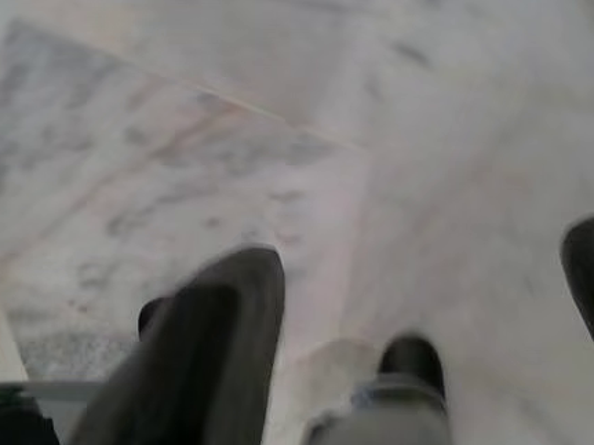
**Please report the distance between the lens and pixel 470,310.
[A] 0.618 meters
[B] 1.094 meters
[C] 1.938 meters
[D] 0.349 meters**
[A]

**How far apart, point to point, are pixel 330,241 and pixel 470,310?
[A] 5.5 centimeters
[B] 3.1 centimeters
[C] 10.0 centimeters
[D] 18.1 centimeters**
[D]

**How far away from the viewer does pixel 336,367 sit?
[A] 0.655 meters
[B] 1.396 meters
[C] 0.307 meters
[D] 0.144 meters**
[A]

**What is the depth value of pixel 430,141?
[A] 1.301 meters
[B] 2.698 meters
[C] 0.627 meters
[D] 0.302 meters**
[C]

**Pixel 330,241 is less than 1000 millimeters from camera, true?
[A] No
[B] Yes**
[B]

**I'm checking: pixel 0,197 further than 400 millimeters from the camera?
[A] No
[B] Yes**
[B]

